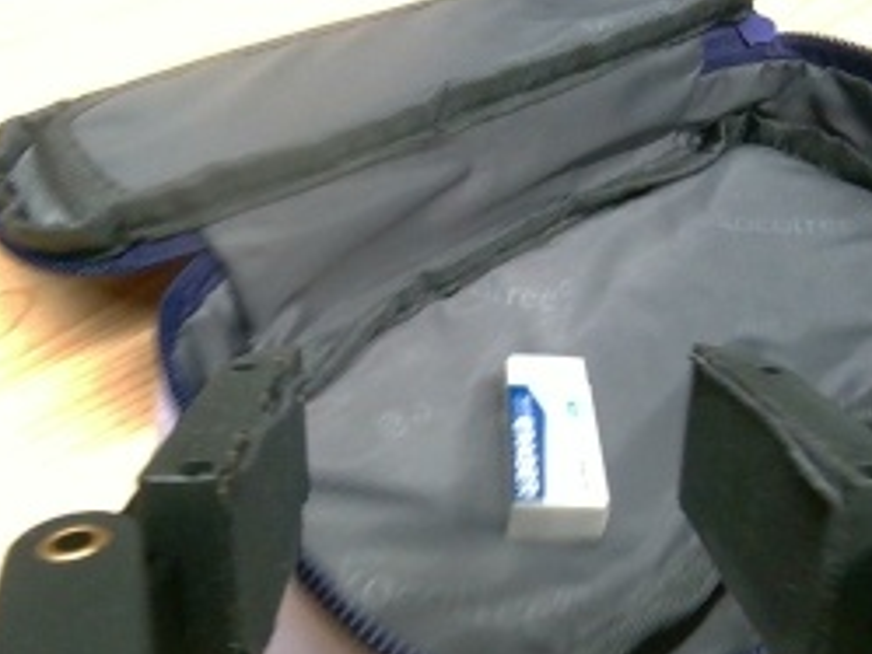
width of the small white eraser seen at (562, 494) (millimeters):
18
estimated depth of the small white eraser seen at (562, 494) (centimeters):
14.3
